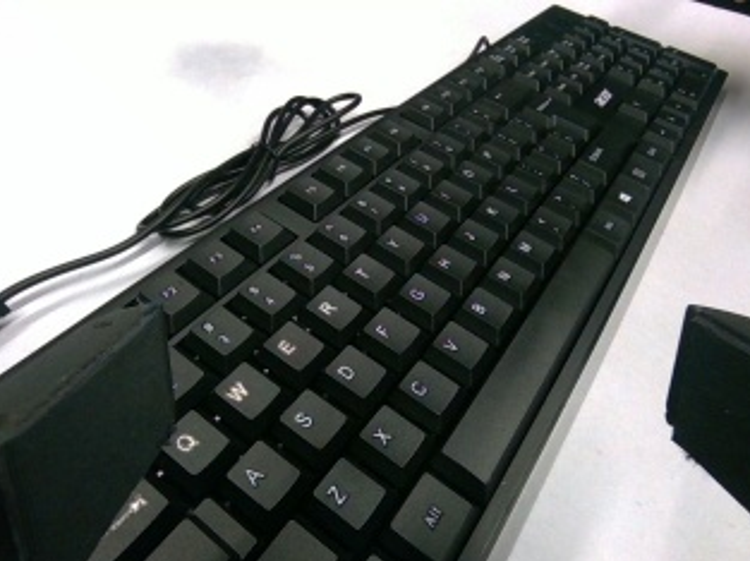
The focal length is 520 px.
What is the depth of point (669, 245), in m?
0.235
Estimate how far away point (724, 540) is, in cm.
14.8
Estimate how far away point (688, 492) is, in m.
0.157
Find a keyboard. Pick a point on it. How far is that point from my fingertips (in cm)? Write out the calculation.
Where the fingertips would meet: pixel (418, 322), depth ≈ 11.4 cm
Keyboard: pixel (389, 305), depth ≈ 17.1 cm
Ahead = object depth - fingertip depth = 17.1 - 11.4 = 5.7 cm
Right of the fingertips ≈ -0.5 cm
Down from the fingertips ≈ -0.2 cm
Straight-line distance = sqrt(ahead^2 + right^2 + down^2) = sqrt(5.7^2 + (-0.5)^2 + (-0.2)^2) = 5.7 cm
